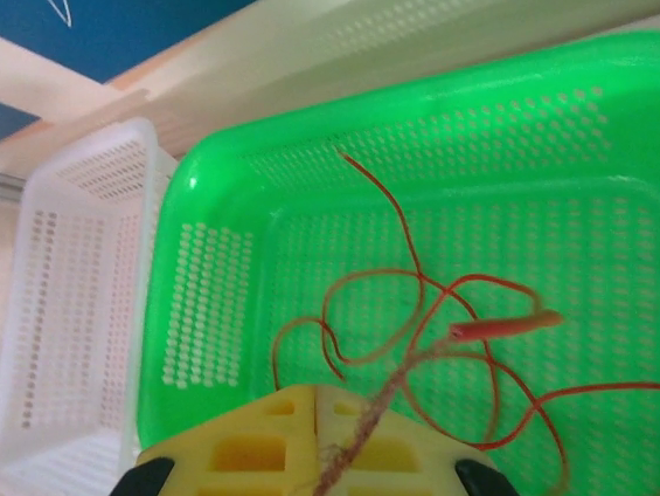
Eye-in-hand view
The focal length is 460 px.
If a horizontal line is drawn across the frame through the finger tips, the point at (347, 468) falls below it.
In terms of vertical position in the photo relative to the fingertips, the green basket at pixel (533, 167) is further up.
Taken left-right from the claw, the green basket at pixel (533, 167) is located 134 millimetres to the right.
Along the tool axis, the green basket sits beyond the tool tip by 202 millimetres.
